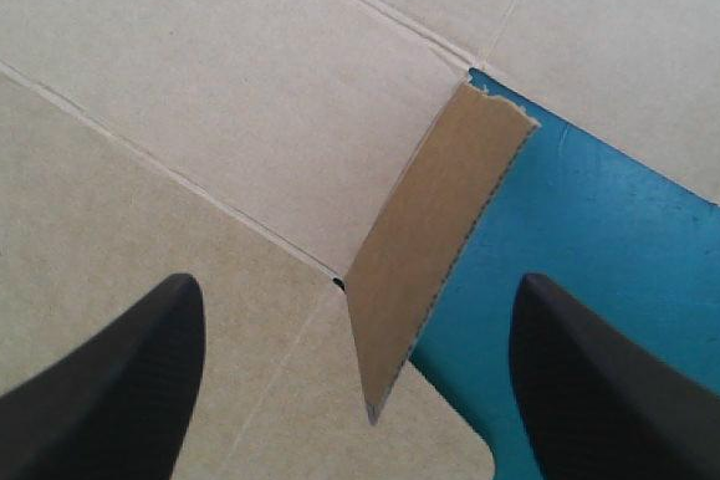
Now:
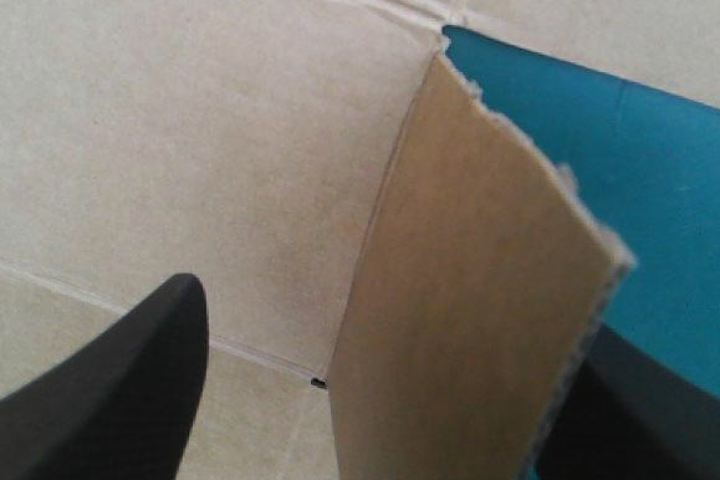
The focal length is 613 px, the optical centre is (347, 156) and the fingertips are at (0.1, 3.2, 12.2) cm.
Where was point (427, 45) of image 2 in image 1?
[458, 77]
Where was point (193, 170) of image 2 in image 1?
[296, 122]
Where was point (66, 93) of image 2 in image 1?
[234, 59]
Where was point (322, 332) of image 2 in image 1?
[349, 246]
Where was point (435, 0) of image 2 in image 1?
[469, 53]
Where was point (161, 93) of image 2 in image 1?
[292, 71]
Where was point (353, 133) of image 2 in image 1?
[402, 119]
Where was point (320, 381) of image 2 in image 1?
[339, 280]
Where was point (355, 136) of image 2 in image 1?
[402, 121]
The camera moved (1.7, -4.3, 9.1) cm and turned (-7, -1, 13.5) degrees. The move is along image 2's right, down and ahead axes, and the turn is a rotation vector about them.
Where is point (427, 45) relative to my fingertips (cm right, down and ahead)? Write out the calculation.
Same point in image 1: (458, 77)
Lens distortion: small
Without the rotation = (458, 77) rotated by (7, 1, -13.5) degrees = (441, -26)
Parallax in y = -26 - 45 = -71 px
Pixels from centre = -26 - 156 = -182 px
Depth = (focal length * move down - pixels from centre * move ahead) / parallax = (613 * (-4.3) - (-182) * 9.1) / (-71) = (-2635.9 - (-1656.2)) / (-71) = -979.7 / (-71) = 13.8 cm
Right of the camera = (x - centre x) * depth / focal length = (427 - 347) * 13.8 / 613 = 1.8 cm
Down from the camera = (y - centre y) * depth / focal length = (45 - 156) * 13.8 / 613 = -2.5 cm
From the fingertips = (right, down, depth) - fingertips = (1.8, -2.5, 13.8) - (0.1, 3.2, 12.2) = (1.7, -5.7, 1.6) cm
Between the fingers? no
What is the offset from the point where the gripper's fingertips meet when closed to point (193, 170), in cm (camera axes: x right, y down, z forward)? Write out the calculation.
Same point in image 1: (296, 122)
Lens distortion: small
Without the rotation = (296, 122) rotated by (7, 1, -13.5) degrees = (291, 59)
Parallax in y = 59 - 170 = -111 px
Pixels from centre = 59 - 156 = -97 px
Depth = (focal length * move down - pixels from centre * move ahead) / parallax = (613 * (-4.3) - (-97) * 9.1) / (-111) = (-2635.9 - (-882.7)) / (-111) = -1753.2 / (-111) = 15.8 cm
Right of the camera = (x - centre x) * depth / focal length = (193 - 347) * 15.8 / 613 = -4.0 cm
Down from the camera = (y - centre y) * depth / focal length = (170 - 156) * 15.8 / 613 = 0.4 cm
From the fingertips = (right, down, depth) - fingertips = (-4.0, 0.4, 15.8) - (0.1, 3.2, 12.2) = (-4.1, -2.8, 3.6) cm
Between the fingers? no
